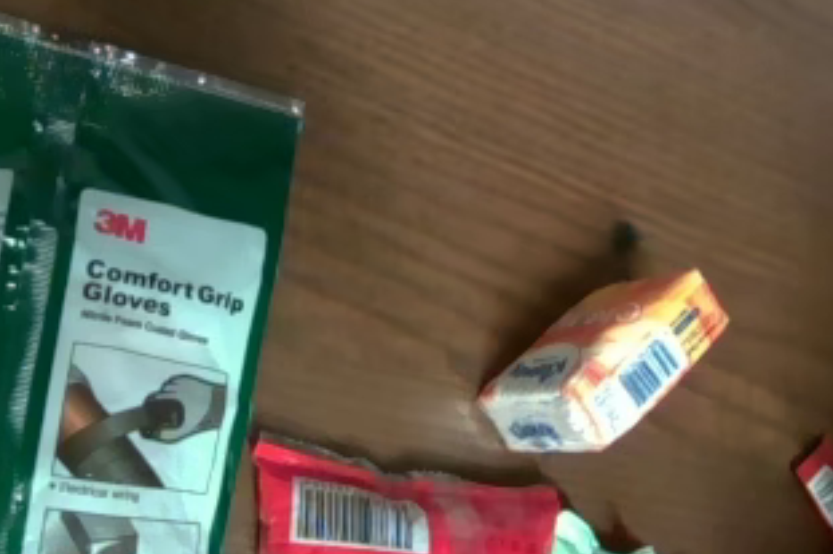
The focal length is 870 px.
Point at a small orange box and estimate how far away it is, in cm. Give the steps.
Pixel: (620, 349)
Endpoints: (510, 449), (700, 279)
Span in pixels = √((700 − 510)² + (449 − 279)²) = 255 px
Actual span ≈ 8.6 cm
Depth = focal length × actual span / span in pixels = 870 × 8.6 / 255 = 29.3 cm
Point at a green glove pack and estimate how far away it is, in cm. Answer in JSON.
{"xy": [36, 228], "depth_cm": 25.3}
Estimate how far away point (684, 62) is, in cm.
37.2
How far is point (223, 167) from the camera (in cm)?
27.8
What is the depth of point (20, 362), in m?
0.248
